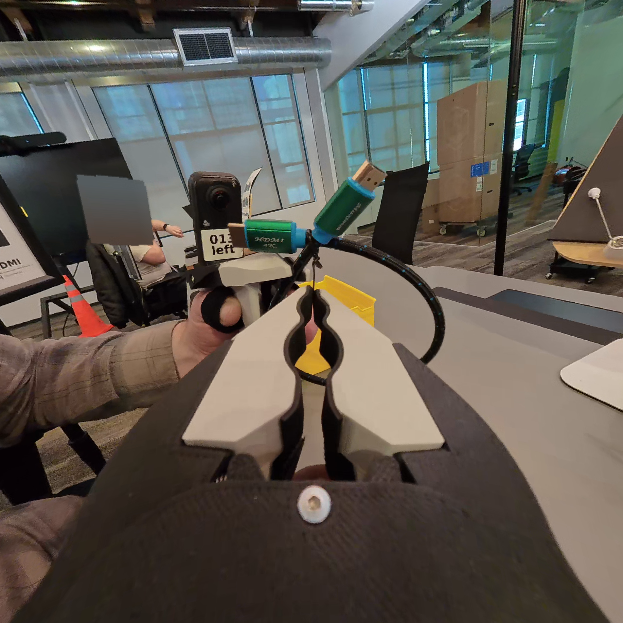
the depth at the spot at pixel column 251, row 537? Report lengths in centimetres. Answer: 4.5 centimetres
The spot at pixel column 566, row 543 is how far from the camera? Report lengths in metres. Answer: 0.209 metres
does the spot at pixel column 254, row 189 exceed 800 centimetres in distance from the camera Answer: no
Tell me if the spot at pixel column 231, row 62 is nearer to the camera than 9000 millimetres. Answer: yes
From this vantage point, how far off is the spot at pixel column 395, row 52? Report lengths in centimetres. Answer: 455.7 centimetres
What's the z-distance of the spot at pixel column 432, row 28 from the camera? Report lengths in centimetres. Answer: 410.0 centimetres
